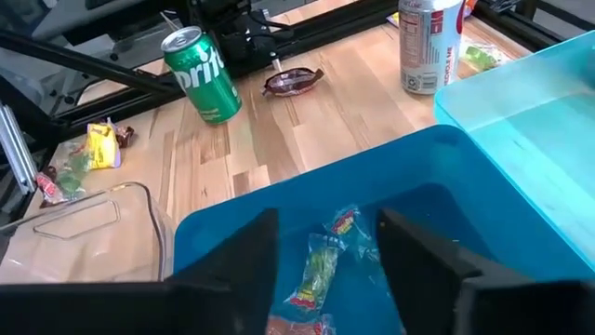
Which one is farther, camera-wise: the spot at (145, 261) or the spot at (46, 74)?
the spot at (46, 74)
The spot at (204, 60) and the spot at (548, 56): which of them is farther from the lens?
the spot at (204, 60)
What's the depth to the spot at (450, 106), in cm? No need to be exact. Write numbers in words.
twenty-nine centimetres
